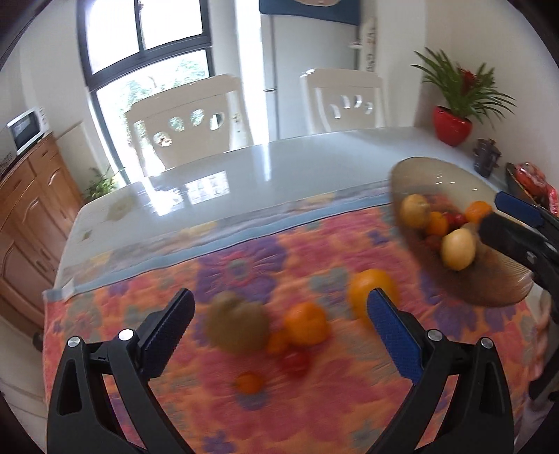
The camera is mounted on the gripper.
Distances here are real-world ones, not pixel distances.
So how far is pixel (260, 59) from pixel (96, 193)?
=> 59.2 inches.
Need to know the nearer one: the yellow apple @ (458, 250) or pixel (224, 391).
=> Pixel (224, 391).
Which of the brown kiwi-like fruit @ (235, 327) and the paler apple @ (415, 211) is at the greater distance from the camera?
=> The paler apple.
Which has more distance from the camera: the small orange fruit @ (248, 382) or the flowered cloth @ (244, 258)?
=> The flowered cloth.
